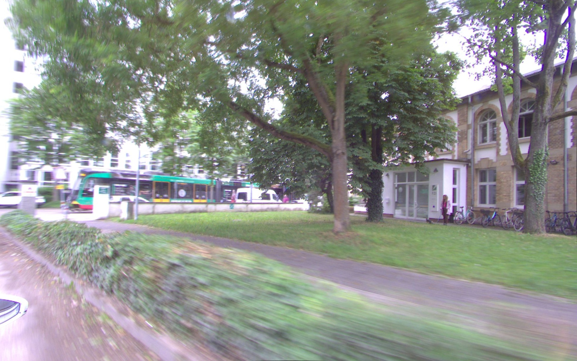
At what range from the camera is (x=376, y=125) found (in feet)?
51.6

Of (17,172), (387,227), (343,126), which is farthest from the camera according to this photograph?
(17,172)

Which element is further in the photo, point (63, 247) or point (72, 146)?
point (72, 146)

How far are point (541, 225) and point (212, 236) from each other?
11.0 m

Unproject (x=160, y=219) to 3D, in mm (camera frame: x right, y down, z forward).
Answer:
(-6088, 1520, 14046)

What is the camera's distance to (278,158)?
13.3 m

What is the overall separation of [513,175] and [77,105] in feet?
64.5

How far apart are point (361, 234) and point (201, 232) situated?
5311 millimetres

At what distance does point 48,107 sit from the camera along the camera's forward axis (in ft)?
21.8

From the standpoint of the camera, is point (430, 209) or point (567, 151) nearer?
point (567, 151)

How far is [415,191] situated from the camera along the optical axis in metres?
20.2

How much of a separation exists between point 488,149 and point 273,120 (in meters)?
14.4

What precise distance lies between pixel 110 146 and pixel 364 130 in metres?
12.2

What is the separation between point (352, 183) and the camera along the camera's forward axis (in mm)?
13027

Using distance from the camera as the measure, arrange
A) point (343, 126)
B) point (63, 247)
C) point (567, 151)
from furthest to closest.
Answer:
1. point (567, 151)
2. point (343, 126)
3. point (63, 247)

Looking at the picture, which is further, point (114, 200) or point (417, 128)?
point (114, 200)

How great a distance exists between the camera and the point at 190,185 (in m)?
29.6

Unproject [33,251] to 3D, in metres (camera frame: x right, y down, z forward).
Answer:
(-5.75, 1.42, 6.64)

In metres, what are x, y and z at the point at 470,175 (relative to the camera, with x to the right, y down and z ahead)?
(11.42, -0.63, 18.53)

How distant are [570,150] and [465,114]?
6060mm

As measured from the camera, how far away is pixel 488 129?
1786 centimetres

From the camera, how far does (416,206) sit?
20032 millimetres

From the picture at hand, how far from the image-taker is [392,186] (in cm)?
2220
